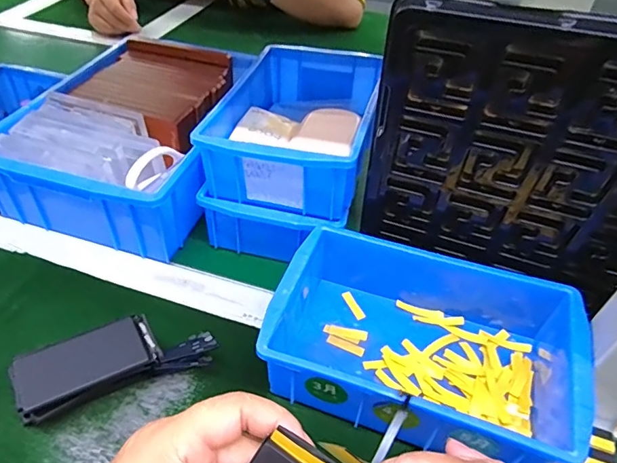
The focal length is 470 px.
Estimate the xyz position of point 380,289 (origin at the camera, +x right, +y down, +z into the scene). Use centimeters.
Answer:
(6.1, 5.1, 41.1)

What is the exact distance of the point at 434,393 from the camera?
1.112 ft

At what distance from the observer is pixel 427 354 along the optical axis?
36.2 centimetres

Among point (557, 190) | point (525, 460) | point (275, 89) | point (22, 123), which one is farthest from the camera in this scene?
point (275, 89)

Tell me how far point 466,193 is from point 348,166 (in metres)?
0.085

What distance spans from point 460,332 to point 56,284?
34.5 cm

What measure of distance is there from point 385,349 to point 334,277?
8.1 cm

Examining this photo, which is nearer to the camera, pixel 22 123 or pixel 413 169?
pixel 413 169

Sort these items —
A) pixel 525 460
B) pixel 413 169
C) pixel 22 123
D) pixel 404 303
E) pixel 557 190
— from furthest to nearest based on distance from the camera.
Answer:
pixel 22 123, pixel 404 303, pixel 413 169, pixel 557 190, pixel 525 460

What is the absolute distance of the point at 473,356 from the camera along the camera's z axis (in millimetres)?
360

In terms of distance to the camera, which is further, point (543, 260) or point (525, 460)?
point (543, 260)

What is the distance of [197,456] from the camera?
0.615 ft

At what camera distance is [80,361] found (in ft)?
0.991

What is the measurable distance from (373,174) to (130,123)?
25.4 centimetres

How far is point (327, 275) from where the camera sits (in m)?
0.416

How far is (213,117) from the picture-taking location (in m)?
0.407

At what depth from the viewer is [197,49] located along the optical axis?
1.928ft

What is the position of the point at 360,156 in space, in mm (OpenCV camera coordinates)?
(36, -53, 352)

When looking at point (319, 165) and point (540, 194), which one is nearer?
point (540, 194)

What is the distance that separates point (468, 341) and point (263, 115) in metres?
0.270

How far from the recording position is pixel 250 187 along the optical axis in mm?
397

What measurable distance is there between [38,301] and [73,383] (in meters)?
0.128

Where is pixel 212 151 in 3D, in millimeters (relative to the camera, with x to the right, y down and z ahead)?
(-77, -63, 377)
